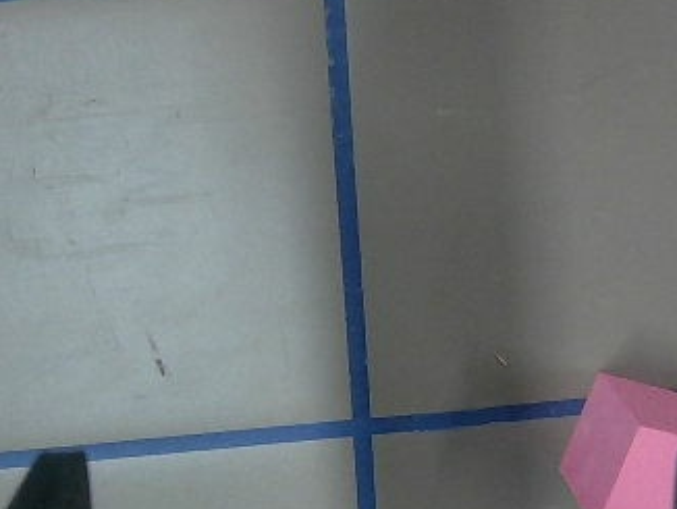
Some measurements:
[request] If I'm looking through this camera, how far away is point column 387, row 331?
A) 506 millimetres
B) 230 millimetres
C) 1111 millimetres
D) 105 millimetres
[reply] A
[request] What's the range from the camera to point column 455, row 52?
A) 206 millimetres
B) 464 millimetres
C) 696 millimetres
D) 310 millimetres
[reply] B
[request] Between point column 499, row 5 and point column 304, row 34, how far is it?
A) 93 millimetres
B) 906 millimetres
C) 425 millimetres
D) 199 millimetres
[reply] A
[request] What depth does the camera see point column 435, row 198 at?
A) 319 millimetres
B) 209 millimetres
C) 486 millimetres
[reply] C
[request] Determine the distance from point column 198, row 221 to point column 387, row 331.
A) 53 millimetres
B) 240 millimetres
C) 113 millimetres
D) 510 millimetres
[reply] C
[request] What's the depth to point column 266, row 293?
A) 98 millimetres
B) 495 millimetres
C) 289 millimetres
D) 169 millimetres
[reply] B
